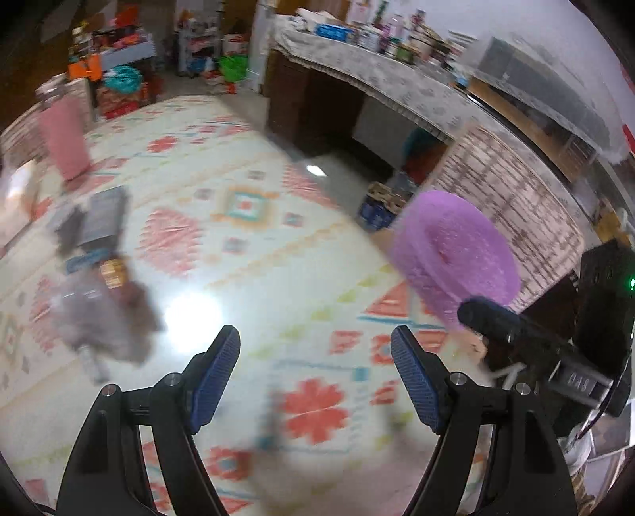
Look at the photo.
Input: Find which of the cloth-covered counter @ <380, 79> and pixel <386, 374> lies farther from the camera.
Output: The cloth-covered counter @ <380, 79> is farther.
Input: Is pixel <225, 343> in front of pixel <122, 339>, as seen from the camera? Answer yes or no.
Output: yes
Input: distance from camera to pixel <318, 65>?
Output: Estimated at 93.8 cm.
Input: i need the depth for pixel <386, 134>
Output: Around 146.9 cm.
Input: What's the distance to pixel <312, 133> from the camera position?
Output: Its depth is about 144.6 cm.
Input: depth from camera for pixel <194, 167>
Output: Around 28.6 cm.
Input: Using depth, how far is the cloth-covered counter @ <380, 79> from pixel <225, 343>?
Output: It's about 108.2 cm.
